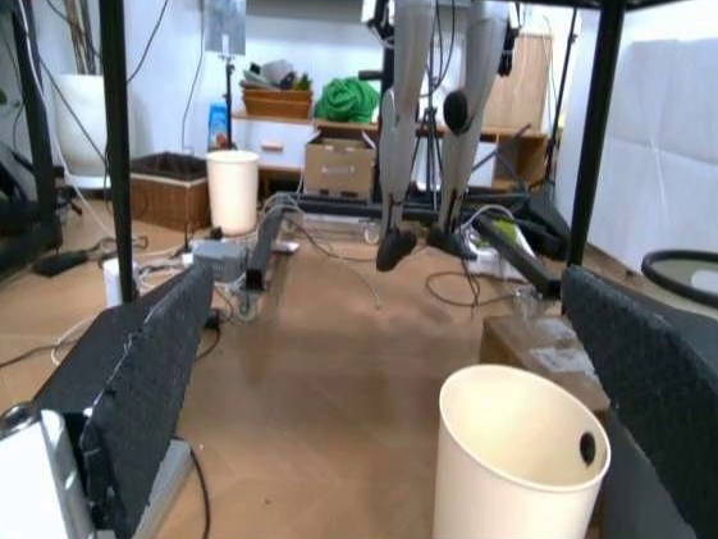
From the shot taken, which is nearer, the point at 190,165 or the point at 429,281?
the point at 429,281

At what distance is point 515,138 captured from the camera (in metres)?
2.409

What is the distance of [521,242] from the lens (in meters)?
1.937

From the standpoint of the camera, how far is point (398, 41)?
103.1cm

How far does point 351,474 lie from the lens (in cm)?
84.6

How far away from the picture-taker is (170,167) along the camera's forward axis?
2.166 meters

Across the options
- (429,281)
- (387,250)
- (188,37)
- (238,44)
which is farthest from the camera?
(188,37)

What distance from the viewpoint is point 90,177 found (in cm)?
217.2

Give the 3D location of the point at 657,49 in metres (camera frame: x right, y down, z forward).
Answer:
(1.164, -0.644, 1.633)

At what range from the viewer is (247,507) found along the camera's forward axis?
756mm

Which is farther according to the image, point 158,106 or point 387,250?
point 158,106

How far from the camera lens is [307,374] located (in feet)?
3.632

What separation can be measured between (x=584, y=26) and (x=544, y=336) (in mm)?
1708

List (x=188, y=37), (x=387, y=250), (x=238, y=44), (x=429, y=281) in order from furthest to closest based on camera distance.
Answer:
(x=188, y=37) → (x=238, y=44) → (x=429, y=281) → (x=387, y=250)

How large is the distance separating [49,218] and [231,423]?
1.252 metres

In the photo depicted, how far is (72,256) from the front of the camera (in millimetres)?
1535

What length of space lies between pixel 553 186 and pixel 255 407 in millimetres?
2018

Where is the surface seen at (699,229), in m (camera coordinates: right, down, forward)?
(1.215, -0.106, 1.500)

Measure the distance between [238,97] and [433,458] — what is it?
209.4cm

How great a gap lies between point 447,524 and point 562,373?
35.0 cm

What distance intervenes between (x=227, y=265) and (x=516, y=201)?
4.576 ft

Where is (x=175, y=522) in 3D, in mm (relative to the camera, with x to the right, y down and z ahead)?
(-322, 335, 716)

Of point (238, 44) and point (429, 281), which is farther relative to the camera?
point (238, 44)
